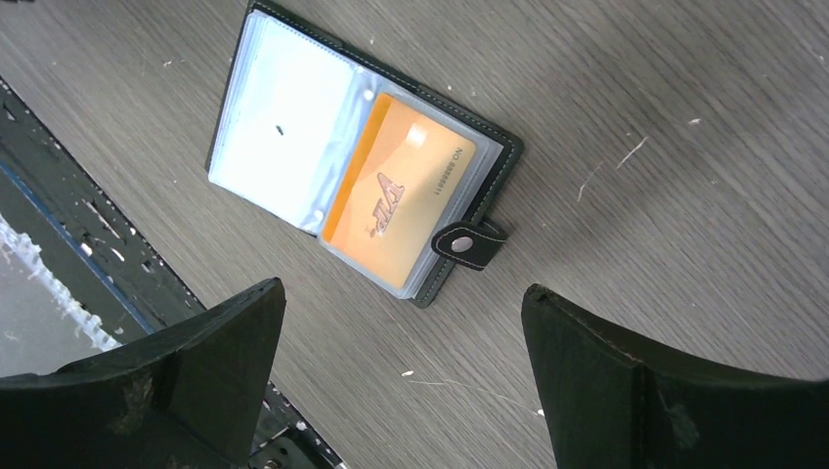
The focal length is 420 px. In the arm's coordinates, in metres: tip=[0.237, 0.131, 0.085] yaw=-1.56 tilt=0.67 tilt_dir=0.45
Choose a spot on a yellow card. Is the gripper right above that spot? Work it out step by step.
Yellow card: pixel (413, 155)
Going straight down, the gripper lands at: (430, 257)
Error right in the image ~ -0.016 m
Error up in the image ~ 0.041 m
Image right, in the arm's axes = (cos(yaw), sin(yaw)) = (cos(-1.56), sin(-1.56)) = (0.011, -1.000)
Image up, in the arm's axes = (-sin(yaw), cos(yaw)) = (1.000, 0.011)
Move = error right * image right + error up * image up = -0.016 * (0.011, -1.000) + 0.041 * (1.000, 0.011) = (0.041, 0.016) m
New position = tip + move = (0.237, 0.131) + (0.041, 0.016) = (0.278, 0.147) m
Length of the move = sqrt(0.041**2 + 0.016**2) = 0.044 m
Lined up (within 0.02 m)? 0.044 >= 0.02, so no
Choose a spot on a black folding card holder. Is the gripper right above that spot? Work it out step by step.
Black folding card holder: pixel (467, 236)
Going straight down, the gripper lands at: (430, 257)
Error right in the image ~ 0.015 m
Error up in the image ~ 0.010 m
Image right, in the arm's axes = (cos(yaw), sin(yaw)) = (cos(-1.56), sin(-1.56)) = (0.011, -1.000)
Image up, in the arm's axes = (-sin(yaw), cos(yaw)) = (1.000, 0.011)
Move = error right * image right + error up * image up = 0.015 * (0.011, -1.000) + 0.010 * (1.000, 0.011) = (0.010, -0.015) m
New position = tip + move = (0.237, 0.131) + (0.010, -0.015) = (0.247, 0.116) m
Length of the move = sqrt(0.010**2 + (-0.015)**2) = 0.018 m
Lined up (within 0.02 m)? 0.018 < 0.02, so yes
